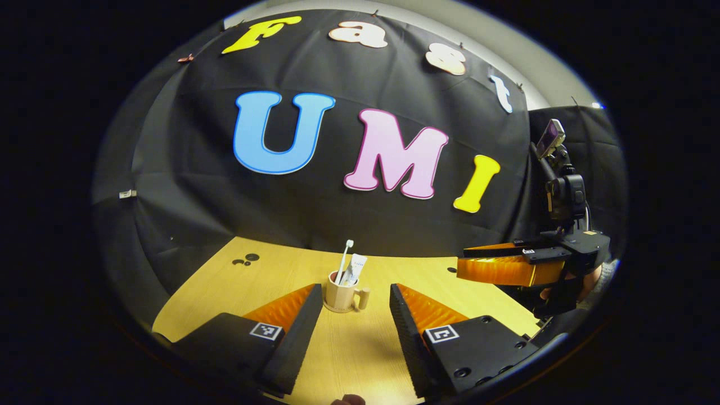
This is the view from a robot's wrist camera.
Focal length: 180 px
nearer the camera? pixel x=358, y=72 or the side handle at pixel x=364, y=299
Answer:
side handle at pixel x=364, y=299
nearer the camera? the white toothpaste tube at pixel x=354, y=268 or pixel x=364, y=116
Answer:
white toothpaste tube at pixel x=354, y=268
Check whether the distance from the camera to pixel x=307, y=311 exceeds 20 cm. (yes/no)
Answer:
No.
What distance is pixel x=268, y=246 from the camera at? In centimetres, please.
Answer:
63.7
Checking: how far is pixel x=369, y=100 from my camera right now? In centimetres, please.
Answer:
50.5
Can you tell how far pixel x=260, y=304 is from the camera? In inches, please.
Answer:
13.7
